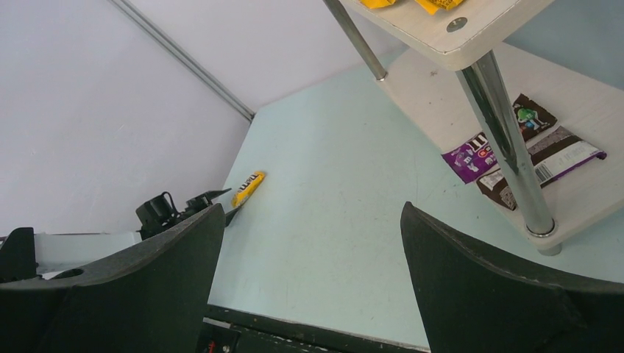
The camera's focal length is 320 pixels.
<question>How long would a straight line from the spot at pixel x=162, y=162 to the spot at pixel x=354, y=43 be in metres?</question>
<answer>0.682 metres</answer>
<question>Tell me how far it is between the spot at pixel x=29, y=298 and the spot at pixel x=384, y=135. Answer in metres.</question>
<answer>0.688 metres</answer>
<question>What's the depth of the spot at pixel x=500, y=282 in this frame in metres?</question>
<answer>0.072 metres</answer>
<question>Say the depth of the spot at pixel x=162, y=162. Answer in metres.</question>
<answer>0.976 metres</answer>
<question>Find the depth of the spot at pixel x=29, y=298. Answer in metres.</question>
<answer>0.046 metres</answer>
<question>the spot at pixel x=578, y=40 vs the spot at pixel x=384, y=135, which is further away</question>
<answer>the spot at pixel x=384, y=135</answer>
